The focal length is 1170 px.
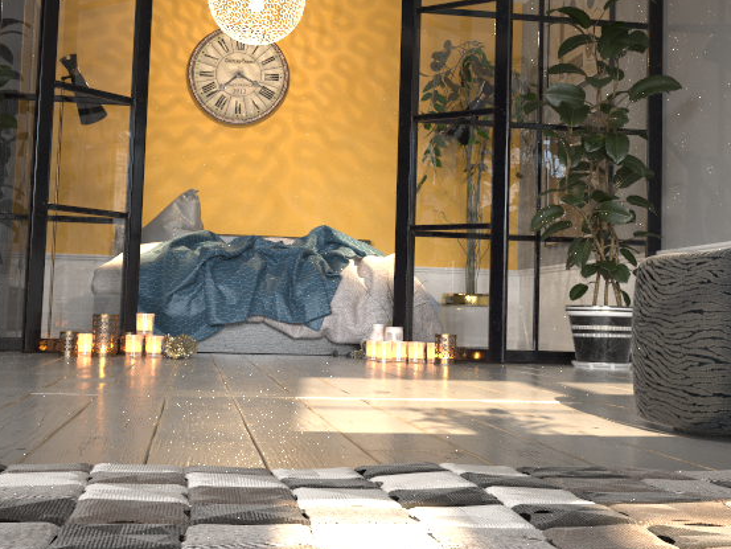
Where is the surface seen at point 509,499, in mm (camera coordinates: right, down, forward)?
(143, 222, 1171)

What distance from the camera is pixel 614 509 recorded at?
1142 millimetres

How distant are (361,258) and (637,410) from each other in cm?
453

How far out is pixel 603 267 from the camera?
5.42 m

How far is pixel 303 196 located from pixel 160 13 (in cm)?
166

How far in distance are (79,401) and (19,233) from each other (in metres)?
3.18

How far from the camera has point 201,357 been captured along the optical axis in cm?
542

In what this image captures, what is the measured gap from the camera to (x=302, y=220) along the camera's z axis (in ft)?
27.8

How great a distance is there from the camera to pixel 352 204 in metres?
8.52

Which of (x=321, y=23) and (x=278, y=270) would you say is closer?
(x=278, y=270)

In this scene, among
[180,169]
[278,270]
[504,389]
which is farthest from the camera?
[180,169]

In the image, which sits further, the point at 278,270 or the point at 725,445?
the point at 278,270

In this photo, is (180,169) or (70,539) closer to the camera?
(70,539)

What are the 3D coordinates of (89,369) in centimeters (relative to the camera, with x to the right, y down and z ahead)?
(-94, 32, 402)

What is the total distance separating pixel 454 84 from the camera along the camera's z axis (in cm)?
572

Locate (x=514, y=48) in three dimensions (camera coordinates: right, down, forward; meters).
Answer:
(0.77, -1.17, 5.99)

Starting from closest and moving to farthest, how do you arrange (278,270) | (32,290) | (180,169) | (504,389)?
1. (504,389)
2. (32,290)
3. (278,270)
4. (180,169)

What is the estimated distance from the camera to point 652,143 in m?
6.07

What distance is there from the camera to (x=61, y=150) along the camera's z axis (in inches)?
208

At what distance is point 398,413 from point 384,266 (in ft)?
12.7

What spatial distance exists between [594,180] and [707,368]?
407cm

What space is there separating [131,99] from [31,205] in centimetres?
78

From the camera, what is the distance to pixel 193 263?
20.4 ft
